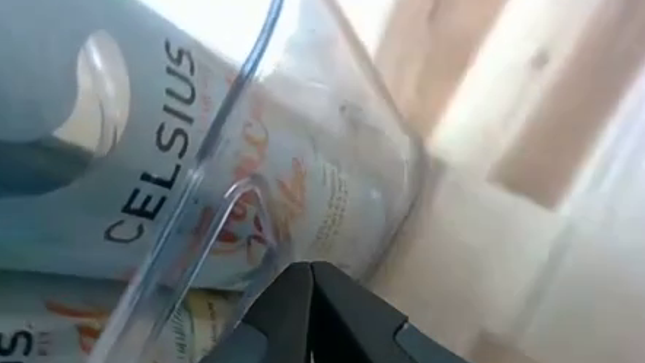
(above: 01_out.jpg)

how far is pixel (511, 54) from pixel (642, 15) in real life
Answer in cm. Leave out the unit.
3.4
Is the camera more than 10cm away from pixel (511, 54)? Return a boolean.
True
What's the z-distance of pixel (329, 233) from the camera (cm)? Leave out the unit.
12.7
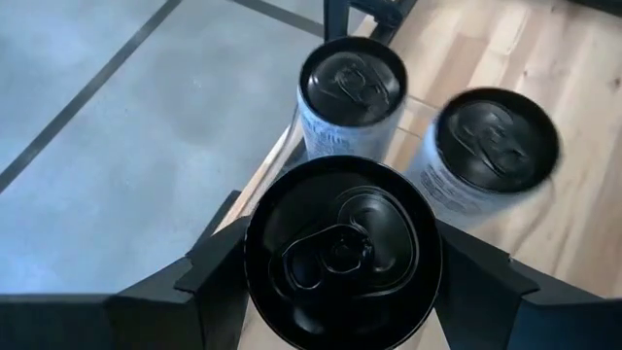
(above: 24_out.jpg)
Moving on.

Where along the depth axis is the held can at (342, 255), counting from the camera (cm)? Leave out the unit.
8.6
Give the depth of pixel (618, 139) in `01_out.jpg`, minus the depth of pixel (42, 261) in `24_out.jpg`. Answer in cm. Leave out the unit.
-109.8
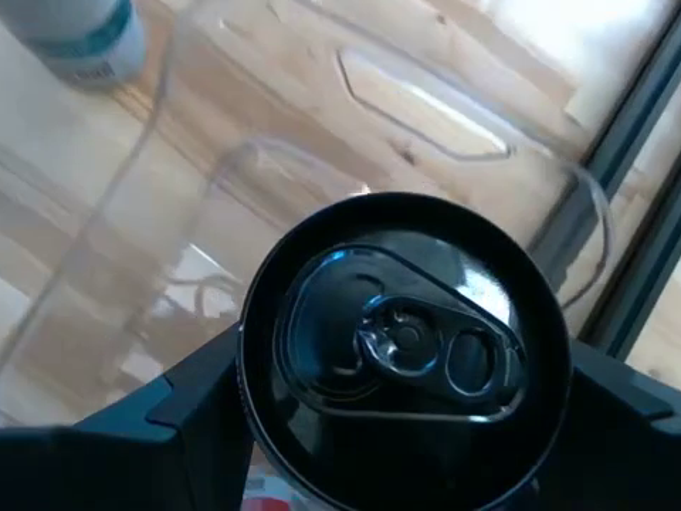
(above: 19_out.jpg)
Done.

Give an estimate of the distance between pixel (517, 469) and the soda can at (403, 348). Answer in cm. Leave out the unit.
2.6
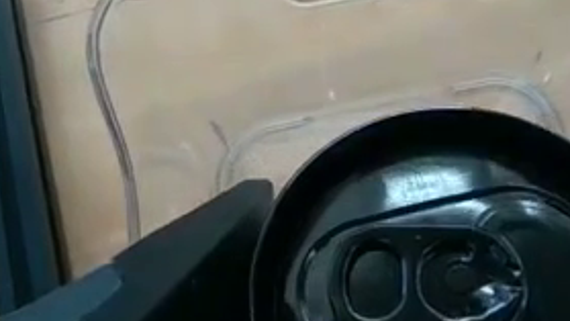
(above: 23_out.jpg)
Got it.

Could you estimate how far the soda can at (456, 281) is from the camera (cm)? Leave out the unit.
8.9
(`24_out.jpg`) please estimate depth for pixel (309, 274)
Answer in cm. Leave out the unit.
8.6
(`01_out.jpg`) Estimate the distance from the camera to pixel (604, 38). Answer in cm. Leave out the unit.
14.6
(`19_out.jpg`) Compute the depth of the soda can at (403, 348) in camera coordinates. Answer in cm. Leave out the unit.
7.5
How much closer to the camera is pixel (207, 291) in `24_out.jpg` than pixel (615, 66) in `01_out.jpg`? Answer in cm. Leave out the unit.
7.9
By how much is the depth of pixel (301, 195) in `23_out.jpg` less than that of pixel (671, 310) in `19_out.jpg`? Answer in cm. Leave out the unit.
18.2
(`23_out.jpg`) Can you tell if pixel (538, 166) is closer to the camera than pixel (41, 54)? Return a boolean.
True
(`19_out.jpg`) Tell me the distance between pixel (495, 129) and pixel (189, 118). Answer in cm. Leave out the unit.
18.0
